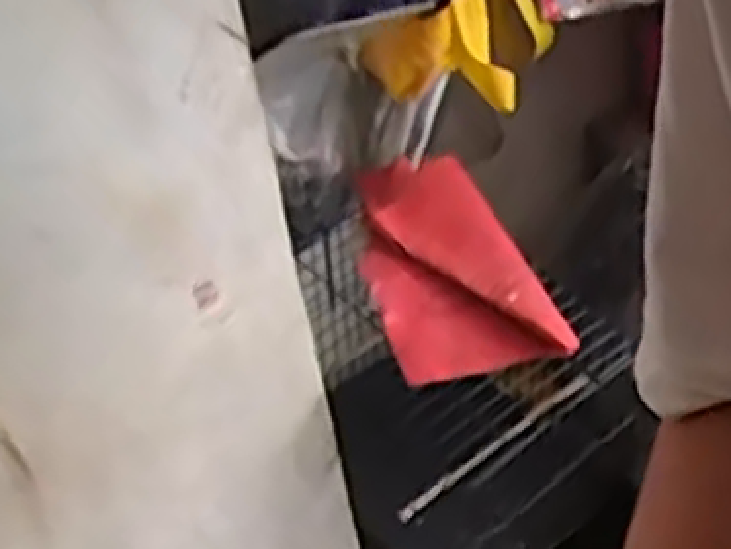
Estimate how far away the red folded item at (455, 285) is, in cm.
83.7
